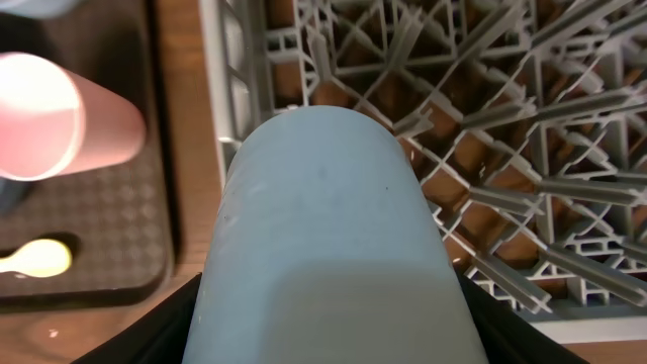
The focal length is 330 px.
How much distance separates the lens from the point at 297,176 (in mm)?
86

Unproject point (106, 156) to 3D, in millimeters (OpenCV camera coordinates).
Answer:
(-158, -18, 240)

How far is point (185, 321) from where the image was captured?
7.2 cm

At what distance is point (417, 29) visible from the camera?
0.589 feet

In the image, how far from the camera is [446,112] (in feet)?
0.84

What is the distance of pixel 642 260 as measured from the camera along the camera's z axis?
0.23 m

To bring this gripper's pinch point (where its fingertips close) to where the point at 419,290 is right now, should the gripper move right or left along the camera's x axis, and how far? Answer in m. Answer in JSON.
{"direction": "right", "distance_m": 0.021}

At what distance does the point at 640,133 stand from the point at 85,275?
46.6 cm

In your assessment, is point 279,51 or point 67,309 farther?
point 67,309

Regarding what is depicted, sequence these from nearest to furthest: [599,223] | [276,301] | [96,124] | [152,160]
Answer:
[276,301] < [96,124] < [599,223] < [152,160]

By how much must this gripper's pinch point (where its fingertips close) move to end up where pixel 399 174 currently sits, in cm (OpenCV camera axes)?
(2.4, -3.7, 0.2)

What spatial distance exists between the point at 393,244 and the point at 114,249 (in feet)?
0.98

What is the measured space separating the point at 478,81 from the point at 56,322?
0.42 metres

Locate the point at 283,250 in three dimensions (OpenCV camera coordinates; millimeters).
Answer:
(-8, 15, 71)

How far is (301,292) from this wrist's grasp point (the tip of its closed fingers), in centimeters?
3.3

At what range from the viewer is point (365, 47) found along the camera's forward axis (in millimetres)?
255

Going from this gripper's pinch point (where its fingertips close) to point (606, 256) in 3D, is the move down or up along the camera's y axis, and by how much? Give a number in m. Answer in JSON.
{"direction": "down", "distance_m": 0.023}

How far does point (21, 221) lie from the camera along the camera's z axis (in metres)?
0.30

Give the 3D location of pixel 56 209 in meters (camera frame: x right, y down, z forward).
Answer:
(-0.239, 0.027, 0.293)

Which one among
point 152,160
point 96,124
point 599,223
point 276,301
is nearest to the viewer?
point 276,301

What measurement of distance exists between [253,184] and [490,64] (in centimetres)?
23.2

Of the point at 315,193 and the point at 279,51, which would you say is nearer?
the point at 315,193

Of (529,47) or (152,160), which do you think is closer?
(529,47)

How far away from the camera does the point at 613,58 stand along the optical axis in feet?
0.78

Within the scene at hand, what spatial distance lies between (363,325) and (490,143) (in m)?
0.23

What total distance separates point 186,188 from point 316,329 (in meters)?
0.25

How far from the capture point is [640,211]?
0.25 metres
